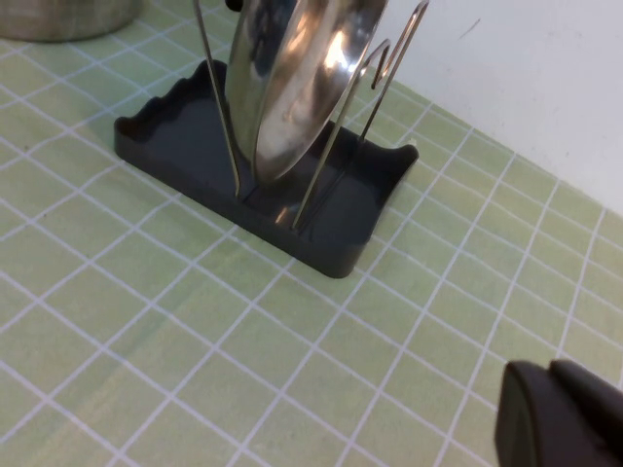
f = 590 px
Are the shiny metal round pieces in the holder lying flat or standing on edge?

They are standing on edge.

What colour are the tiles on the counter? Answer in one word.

Green

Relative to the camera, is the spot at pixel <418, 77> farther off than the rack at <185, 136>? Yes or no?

Yes

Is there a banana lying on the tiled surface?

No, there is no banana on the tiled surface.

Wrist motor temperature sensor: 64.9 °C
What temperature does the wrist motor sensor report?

64.9 °C

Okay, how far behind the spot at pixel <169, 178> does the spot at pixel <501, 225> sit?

3.0 inches

